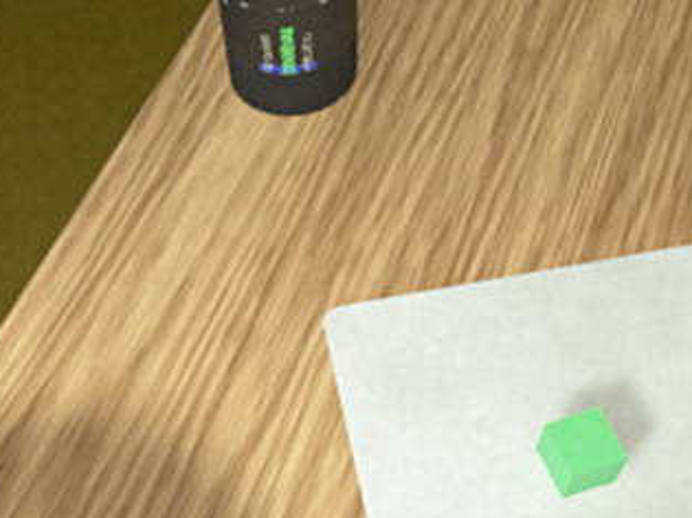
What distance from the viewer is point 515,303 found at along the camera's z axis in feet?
1.894

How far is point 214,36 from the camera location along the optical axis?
2.320 feet

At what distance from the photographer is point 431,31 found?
70.4 centimetres

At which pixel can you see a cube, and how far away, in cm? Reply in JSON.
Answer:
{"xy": [581, 453], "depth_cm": 49.6}

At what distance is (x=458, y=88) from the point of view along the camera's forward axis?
0.673 meters

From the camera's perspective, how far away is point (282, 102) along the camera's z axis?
651mm

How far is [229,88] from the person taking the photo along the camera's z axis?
0.678 metres

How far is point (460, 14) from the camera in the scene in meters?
0.713
